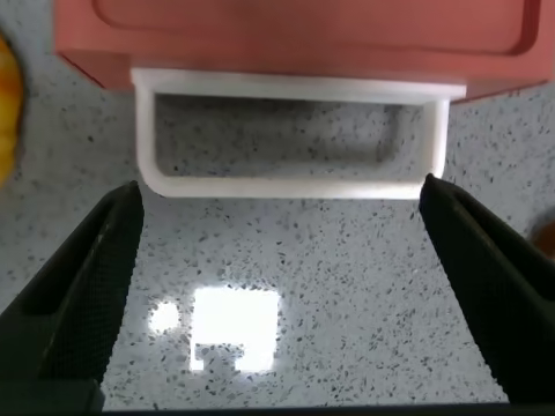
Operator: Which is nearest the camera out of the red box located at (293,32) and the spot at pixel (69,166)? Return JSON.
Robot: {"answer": "red box located at (293,32)"}
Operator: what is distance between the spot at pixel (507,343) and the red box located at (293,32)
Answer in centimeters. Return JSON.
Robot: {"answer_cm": 11.6}
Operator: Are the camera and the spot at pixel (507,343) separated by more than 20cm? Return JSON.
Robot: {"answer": false}
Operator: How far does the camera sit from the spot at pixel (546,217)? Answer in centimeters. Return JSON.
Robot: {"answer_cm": 25.9}
